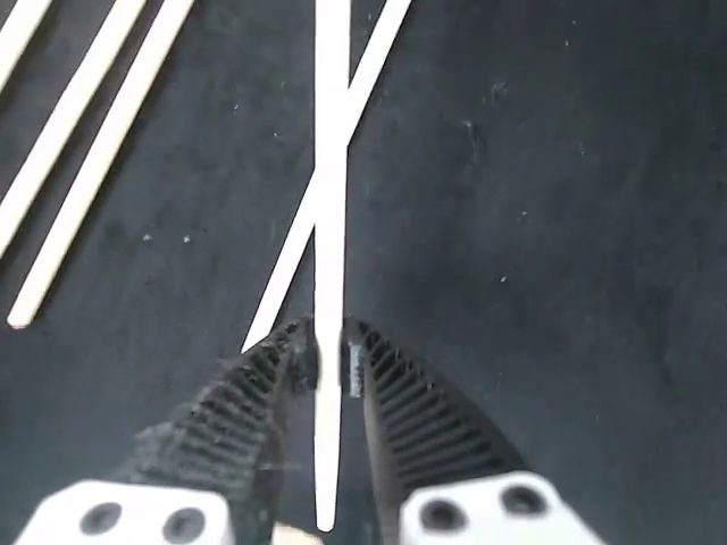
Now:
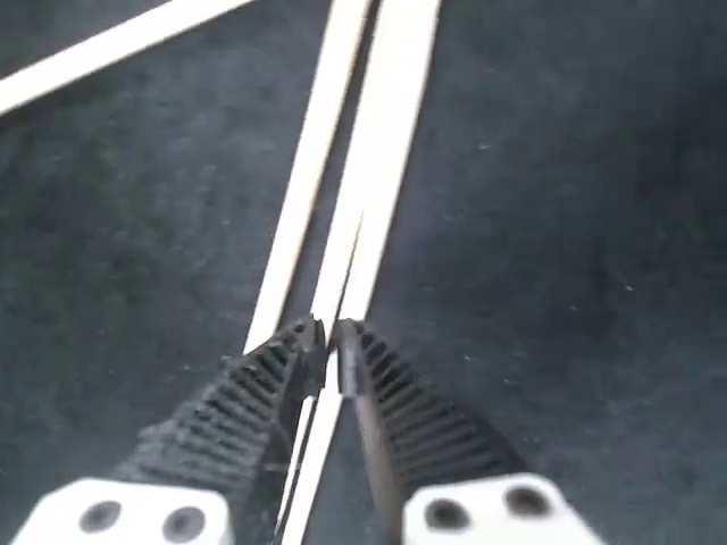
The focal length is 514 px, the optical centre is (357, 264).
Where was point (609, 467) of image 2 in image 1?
[386, 249]
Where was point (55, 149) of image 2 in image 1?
out of view
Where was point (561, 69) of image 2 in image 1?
out of view
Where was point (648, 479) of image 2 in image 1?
[425, 264]
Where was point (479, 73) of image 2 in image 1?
out of view
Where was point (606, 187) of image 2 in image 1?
out of view
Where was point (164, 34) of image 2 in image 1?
out of view
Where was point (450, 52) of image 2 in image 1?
out of view
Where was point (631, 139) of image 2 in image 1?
out of view
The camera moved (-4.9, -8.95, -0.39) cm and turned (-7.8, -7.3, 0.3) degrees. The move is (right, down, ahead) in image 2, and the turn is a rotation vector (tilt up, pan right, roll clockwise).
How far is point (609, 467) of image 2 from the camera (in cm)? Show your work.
Match in image 1: (386, 249)
Lens distortion: small
Corrected for the turn = (386, 249) rotated by (7.8, 7.3, -0.3) degrees = (453, 177)
Disparity in y = 177 - 467 = -290 px
Pixels from centre = 177 - 264 = -87 px
Depth = (focal length * move down - pixels from centre * move ahead) / disparity = (514 * (-8.95) - (-87) * (-0.39)) / (-290) = (-4600.3 - 33.93) / (-290) = -4634.23 / (-290) = 16.0 cm
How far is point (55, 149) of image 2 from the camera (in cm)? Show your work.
Match in image 1: out of view, so can't triangulate
Depth ~ 13.1 cm
